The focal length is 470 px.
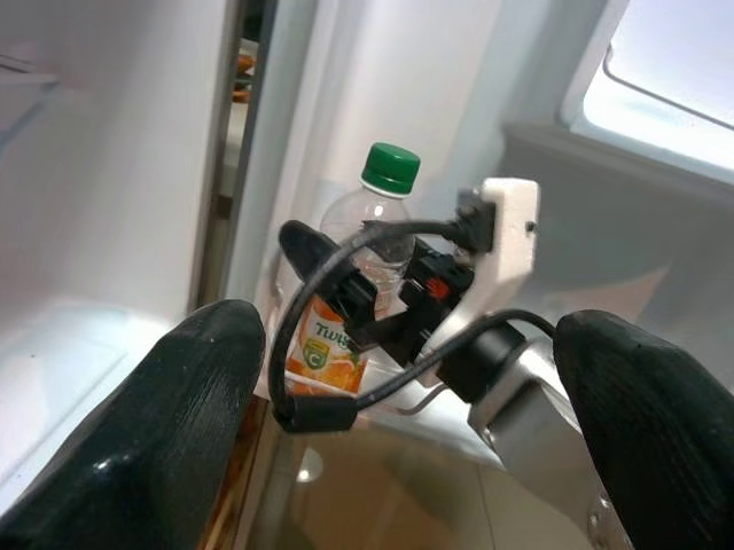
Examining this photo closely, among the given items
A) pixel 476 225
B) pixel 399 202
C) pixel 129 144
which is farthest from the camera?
pixel 129 144

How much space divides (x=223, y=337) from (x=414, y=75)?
0.278m

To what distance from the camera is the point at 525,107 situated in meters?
0.309

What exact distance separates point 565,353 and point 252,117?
28.6cm

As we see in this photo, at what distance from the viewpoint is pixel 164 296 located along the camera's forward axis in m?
0.387

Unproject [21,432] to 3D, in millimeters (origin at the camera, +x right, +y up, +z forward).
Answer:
(-209, -94, 281)

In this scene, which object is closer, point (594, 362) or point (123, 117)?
point (594, 362)

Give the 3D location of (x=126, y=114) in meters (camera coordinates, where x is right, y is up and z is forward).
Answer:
(-0.168, 0.113, 0.323)

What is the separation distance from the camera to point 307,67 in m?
0.272

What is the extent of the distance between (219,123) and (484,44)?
0.611 ft

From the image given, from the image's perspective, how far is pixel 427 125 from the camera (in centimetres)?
32.2

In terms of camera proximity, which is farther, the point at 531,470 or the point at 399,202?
the point at 399,202

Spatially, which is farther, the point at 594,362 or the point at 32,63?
the point at 32,63

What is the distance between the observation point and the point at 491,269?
214mm

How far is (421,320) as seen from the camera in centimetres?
23.7

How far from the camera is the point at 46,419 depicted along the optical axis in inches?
11.56

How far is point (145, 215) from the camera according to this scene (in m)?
0.357

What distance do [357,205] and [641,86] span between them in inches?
7.65

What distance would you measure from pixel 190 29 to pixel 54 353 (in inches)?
9.76

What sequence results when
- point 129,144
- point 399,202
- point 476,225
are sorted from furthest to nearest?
point 129,144
point 399,202
point 476,225

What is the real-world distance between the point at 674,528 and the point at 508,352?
16.4 cm

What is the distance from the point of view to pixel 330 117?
12.73 inches

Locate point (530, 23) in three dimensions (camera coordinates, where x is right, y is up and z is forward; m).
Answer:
(0.101, 0.158, 0.287)
